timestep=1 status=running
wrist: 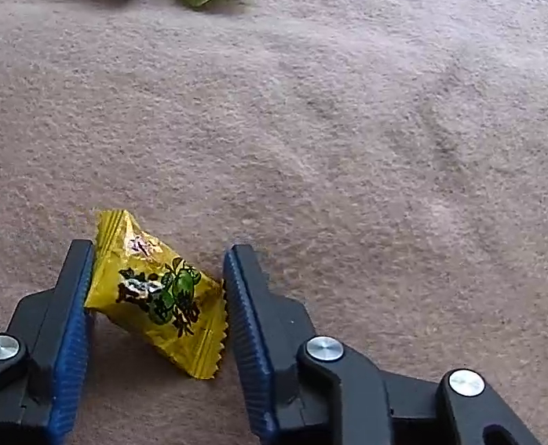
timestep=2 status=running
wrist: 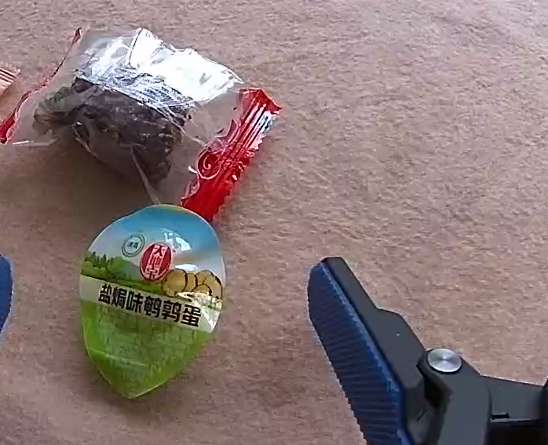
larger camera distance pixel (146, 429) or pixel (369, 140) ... pixel (369, 140)
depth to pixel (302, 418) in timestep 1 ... 74 millimeters
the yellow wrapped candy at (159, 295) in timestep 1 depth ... 108 millimeters
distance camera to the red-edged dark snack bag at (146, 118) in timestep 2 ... 129 millimeters
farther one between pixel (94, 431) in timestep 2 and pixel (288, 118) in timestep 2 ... pixel (288, 118) in timestep 2
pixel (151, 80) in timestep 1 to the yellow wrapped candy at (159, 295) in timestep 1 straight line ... 87 millimeters
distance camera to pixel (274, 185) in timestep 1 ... 144 millimeters
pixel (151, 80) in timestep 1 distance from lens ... 161 millimeters
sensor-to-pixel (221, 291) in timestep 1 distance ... 121 millimeters
